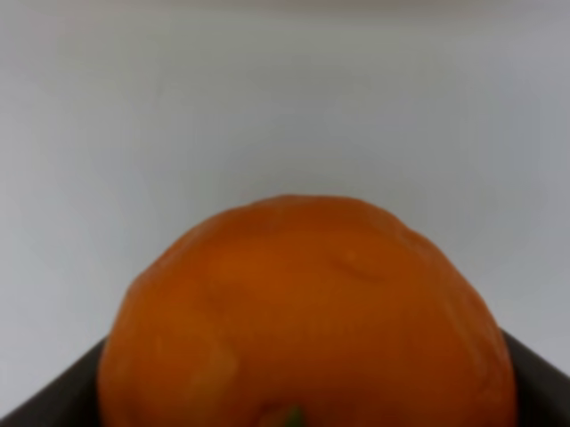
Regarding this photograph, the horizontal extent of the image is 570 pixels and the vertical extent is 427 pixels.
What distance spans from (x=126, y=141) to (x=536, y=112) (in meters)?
0.15

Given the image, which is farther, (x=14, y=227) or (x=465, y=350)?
(x=14, y=227)

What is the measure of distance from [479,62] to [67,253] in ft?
0.54

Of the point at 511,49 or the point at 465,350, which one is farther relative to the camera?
the point at 511,49

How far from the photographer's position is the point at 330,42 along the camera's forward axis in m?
0.20

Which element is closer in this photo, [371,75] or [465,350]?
[465,350]

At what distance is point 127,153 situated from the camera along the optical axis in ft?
0.64

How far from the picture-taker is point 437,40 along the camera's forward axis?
0.20 meters

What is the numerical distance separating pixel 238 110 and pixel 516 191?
0.359 feet

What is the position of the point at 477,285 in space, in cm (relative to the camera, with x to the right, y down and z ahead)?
(7.3, 2.7, 20.9)

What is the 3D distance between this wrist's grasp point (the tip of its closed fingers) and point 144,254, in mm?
94

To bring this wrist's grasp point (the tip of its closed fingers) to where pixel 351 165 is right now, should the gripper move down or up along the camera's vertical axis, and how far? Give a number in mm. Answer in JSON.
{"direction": "up", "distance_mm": 48}

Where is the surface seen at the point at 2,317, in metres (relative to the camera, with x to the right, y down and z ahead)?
(-0.099, 0.036, 0.191)

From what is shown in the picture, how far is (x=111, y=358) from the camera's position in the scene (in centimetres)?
9.6

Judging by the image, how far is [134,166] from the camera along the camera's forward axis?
0.637 feet

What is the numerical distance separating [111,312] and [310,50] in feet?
0.39

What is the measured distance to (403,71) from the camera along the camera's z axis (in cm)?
20.3

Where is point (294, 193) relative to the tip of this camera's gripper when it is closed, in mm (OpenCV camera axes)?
(0, -38, 80)

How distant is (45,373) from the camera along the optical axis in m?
0.19

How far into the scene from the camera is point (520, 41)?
0.21m

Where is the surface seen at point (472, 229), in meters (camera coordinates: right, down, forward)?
(0.070, 0.005, 0.207)

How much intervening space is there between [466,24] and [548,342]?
126 millimetres

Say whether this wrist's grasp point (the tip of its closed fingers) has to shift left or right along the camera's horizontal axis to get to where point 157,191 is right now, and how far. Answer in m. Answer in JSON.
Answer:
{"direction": "left", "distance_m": 0.049}

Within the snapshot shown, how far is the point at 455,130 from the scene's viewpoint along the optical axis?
0.20 m
